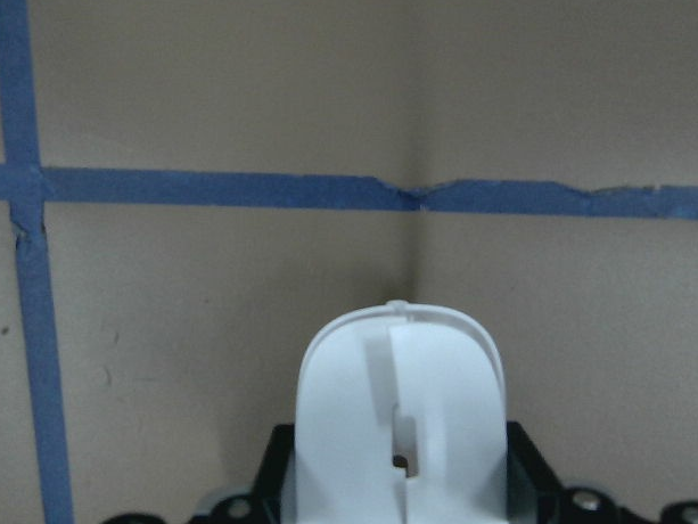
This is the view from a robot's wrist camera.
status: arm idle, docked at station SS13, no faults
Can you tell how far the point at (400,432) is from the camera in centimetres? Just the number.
14
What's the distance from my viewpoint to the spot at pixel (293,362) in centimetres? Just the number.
17
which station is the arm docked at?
Station SS13
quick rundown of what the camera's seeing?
A plain tan surface marked with crossing strips of blue tape, with a rounded white piece and black parts of what looks like the gripper at the bottom.
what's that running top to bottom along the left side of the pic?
It's a strip of blue tape.
